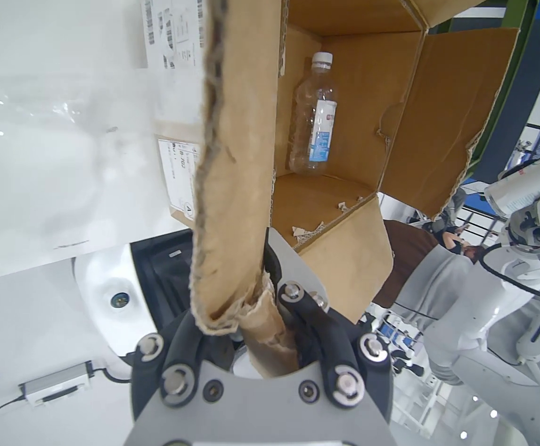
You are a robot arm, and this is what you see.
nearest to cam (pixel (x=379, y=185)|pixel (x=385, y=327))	pixel (x=379, y=185)
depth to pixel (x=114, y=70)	22.2 cm
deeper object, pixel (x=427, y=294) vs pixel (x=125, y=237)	pixel (x=427, y=294)
